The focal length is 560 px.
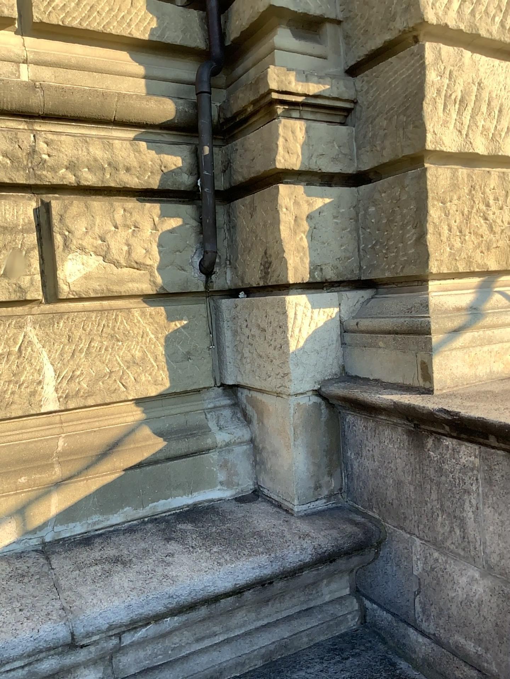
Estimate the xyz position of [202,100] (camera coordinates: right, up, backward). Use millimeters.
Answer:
(-267, 1187, -2889)

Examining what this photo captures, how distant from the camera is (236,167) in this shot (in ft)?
9.36

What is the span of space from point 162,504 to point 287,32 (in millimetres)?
2311

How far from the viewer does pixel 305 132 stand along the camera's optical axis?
2.62m

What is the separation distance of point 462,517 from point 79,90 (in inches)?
95.4

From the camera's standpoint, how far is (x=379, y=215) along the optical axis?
2582 millimetres

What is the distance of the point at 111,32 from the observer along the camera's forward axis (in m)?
2.73

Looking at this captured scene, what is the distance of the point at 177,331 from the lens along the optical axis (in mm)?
2838

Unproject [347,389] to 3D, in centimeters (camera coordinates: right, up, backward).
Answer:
(41, -25, -247)

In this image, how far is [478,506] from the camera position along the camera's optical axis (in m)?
2.03

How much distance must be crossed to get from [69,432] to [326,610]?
1.44m

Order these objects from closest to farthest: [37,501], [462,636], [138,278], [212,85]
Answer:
1. [462,636]
2. [37,501]
3. [138,278]
4. [212,85]

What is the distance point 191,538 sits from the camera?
240 cm

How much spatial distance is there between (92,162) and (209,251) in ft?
2.31

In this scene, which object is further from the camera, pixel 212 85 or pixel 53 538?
pixel 212 85

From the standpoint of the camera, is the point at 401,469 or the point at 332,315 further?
the point at 332,315

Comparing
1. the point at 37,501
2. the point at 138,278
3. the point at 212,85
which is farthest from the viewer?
the point at 212,85

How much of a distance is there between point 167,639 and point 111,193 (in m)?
1.95

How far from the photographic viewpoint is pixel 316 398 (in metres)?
2.59

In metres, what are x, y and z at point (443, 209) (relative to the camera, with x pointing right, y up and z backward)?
(0.82, 0.53, -2.43)

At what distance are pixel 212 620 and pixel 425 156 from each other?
7.00 feet

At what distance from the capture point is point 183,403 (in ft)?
9.50

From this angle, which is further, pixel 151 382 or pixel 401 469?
pixel 151 382
